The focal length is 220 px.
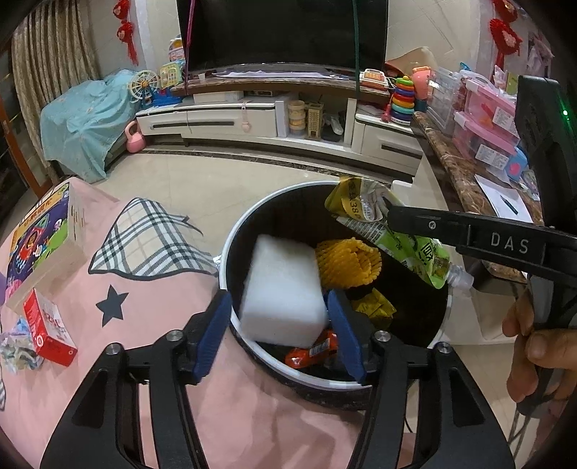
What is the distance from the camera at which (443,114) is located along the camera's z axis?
1.484 feet

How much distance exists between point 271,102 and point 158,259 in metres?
1.077

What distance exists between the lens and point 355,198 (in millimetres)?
156

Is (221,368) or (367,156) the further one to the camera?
(367,156)

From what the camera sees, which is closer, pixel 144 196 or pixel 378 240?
pixel 378 240

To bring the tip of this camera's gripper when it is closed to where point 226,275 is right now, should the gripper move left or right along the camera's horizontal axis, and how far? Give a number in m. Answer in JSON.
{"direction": "left", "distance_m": 0.038}

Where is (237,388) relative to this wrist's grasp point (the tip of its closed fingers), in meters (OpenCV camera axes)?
(-0.029, 0.074, 0.002)

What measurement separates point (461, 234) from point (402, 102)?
100.9cm

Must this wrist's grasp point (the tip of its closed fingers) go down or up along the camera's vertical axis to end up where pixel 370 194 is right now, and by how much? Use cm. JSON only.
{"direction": "up", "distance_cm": 6.7}

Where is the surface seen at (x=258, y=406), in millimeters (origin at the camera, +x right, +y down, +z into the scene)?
(-13, 119, 123)

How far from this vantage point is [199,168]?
119.9 centimetres

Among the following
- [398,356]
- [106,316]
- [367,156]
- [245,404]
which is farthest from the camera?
[367,156]

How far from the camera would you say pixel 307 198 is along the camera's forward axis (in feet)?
0.777

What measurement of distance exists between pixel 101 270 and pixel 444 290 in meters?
0.352

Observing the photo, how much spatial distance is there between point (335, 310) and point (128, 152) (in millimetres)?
2017

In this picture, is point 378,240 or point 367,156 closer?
point 378,240

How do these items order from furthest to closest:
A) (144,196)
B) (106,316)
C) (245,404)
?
(144,196), (106,316), (245,404)

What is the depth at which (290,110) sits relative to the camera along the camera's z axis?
3.355 ft

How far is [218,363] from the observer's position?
14.4cm

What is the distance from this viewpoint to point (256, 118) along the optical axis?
3.501 feet

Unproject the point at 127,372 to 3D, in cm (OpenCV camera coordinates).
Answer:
(-5.6, 5.0, 5.7)

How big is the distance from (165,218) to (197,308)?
143 millimetres

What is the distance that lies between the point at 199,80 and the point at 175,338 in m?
1.494

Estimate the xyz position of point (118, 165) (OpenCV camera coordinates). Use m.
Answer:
(-1.248, -0.562, 1.355)

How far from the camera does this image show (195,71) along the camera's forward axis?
104.6 cm

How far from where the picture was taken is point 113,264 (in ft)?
0.666

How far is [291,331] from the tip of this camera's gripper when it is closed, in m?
0.026
